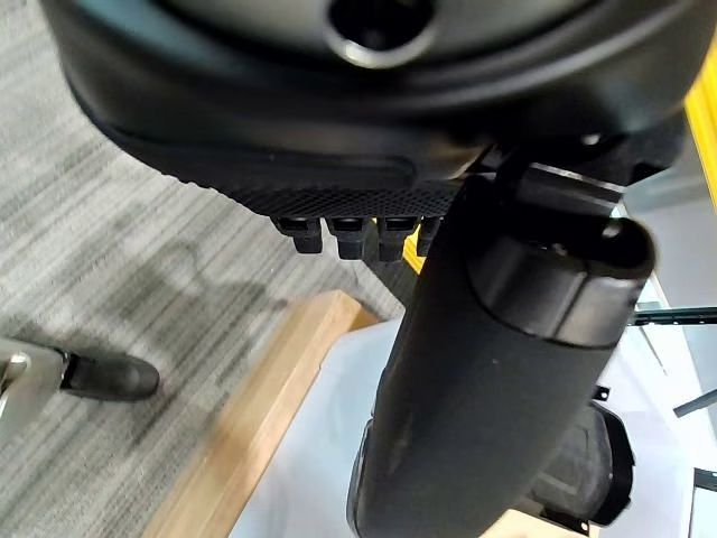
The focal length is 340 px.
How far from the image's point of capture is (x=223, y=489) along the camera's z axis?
1.400 feet

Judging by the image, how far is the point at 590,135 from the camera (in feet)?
0.176

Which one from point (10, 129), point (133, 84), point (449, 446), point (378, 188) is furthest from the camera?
point (10, 129)

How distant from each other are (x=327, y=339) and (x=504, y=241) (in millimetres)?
427

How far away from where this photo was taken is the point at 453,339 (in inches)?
2.94

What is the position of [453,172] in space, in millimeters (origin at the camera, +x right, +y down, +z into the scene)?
(15, -21, 65)

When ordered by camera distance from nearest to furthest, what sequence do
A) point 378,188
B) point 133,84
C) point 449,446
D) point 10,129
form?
point 133,84
point 378,188
point 449,446
point 10,129

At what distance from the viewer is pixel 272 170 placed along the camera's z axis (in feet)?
0.209

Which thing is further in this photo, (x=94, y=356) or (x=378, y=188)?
(x=94, y=356)

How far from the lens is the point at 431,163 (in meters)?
0.063

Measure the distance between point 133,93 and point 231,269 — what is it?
22.55 inches

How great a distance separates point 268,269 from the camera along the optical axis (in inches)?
24.26

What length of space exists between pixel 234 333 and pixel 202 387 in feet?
0.313

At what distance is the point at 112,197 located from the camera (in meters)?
0.512

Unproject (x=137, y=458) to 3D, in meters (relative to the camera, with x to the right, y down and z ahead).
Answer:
(-0.348, 0.255, 0.493)

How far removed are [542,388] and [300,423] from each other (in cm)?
40.0

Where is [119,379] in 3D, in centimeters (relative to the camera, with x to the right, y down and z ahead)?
(-36.1, 13.5, 47.7)

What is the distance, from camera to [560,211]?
61mm

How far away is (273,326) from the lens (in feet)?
2.012

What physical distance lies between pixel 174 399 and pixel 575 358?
60.0 cm

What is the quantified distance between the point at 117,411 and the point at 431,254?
591 mm

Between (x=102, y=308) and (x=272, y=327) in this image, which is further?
(x=272, y=327)

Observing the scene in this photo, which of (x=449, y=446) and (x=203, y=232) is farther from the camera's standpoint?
(x=203, y=232)
